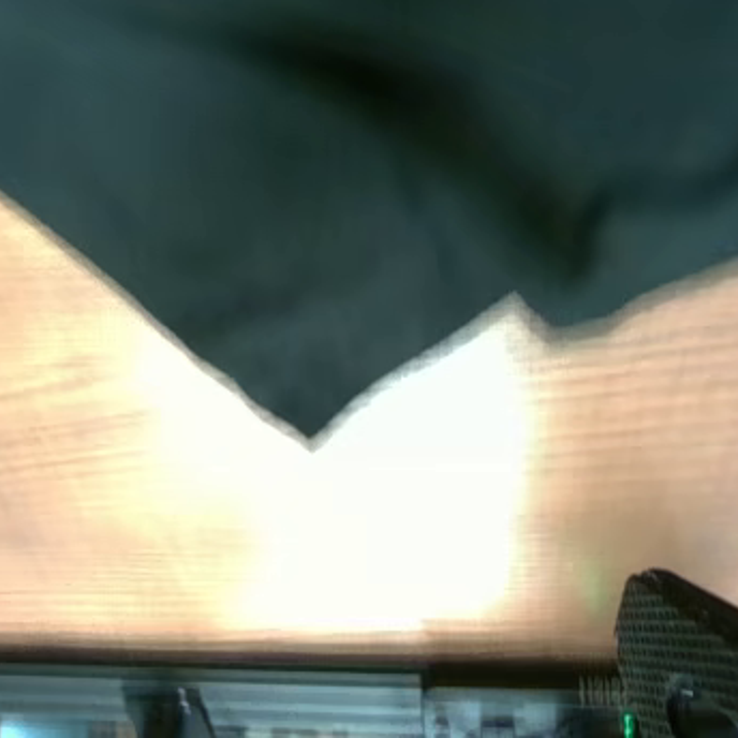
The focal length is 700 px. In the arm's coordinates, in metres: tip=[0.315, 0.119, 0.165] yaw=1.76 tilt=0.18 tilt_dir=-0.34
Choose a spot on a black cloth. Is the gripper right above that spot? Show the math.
Black cloth: at (337, 149)
Spot straight below the gripper: (340, 190)
Error right in the picture ≈ -0.001 m
Error up in the picture ≈ 0.014 m
Picture right, in the arm's axes = (cos(yaw), sin(yaw)) = (cos(1.76), sin(1.76)) = (-0.188, 0.982)
Picture up, in the arm's axes = (-sin(yaw), cos(yaw)) = (-0.982, -0.188)
Move = error right × picture right + error up × picture up = -0.001 × (-0.188, 0.982) + 0.014 × (-0.982, -0.188) = (-0.014, -0.004) m
New position = tip + move = (0.315, 0.119) + (-0.014, -0.004) = (0.301, 0.115) m
Length of the move = √((-0.014)² + (-0.004)²) = 0.015 m
Lined up (within 0.02 m)? 0.015 < 0.02, so yes
